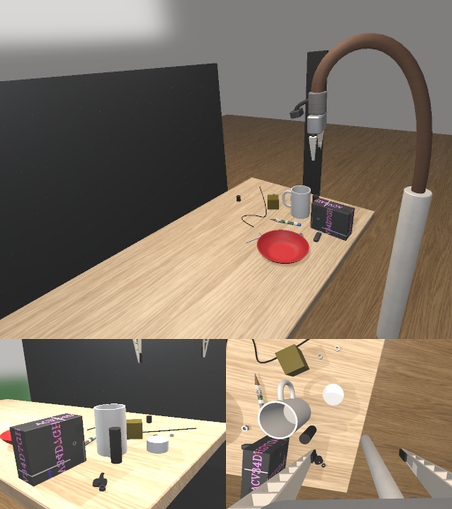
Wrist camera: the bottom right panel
Query: By how much, and which way, is the mug off to the side of the gripper?
Result: left 16.1 cm
Query: Which of these is nearer to the robot's fingertips: the cylinder @ (333, 394) or the key @ (318, 459)?
Result: the cylinder
Query: Where does the nut @ (337, 350) sit laterally compared with the fingertips?
Result: left 3.3 cm
